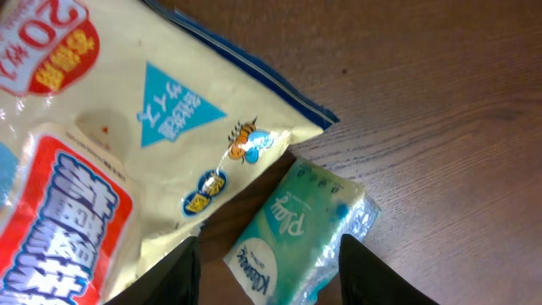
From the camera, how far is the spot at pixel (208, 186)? About 10.4 cm
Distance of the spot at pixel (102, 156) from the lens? About 9.7 cm
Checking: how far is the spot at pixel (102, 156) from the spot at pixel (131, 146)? About 1.0 cm
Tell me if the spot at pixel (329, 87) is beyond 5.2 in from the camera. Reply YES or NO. YES
